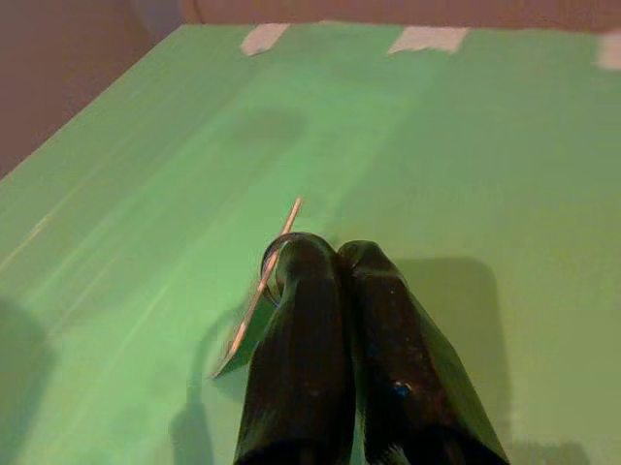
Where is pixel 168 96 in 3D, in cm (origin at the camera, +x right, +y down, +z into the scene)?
(-10.9, -10.1, 30.3)

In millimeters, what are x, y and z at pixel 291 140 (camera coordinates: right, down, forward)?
(-11, -51, 234)

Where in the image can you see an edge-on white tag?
[260, 292]

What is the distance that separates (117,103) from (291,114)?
0.529 feet

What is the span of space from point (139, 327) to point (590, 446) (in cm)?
17.4

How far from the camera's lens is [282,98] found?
0.861 feet

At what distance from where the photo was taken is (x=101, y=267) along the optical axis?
0.688 feet

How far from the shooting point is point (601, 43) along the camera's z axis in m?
0.222

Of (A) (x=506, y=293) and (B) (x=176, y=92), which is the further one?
(B) (x=176, y=92)

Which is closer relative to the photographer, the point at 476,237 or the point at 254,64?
the point at 476,237

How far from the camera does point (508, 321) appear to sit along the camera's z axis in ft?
0.467

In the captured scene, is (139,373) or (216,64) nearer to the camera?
(139,373)

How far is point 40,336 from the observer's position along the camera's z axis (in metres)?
0.191

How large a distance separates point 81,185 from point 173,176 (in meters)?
0.071

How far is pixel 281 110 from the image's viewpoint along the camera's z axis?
0.254 metres

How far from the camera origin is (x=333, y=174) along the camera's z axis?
0.209 meters

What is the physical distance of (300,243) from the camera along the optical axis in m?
0.098

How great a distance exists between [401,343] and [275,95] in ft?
0.773
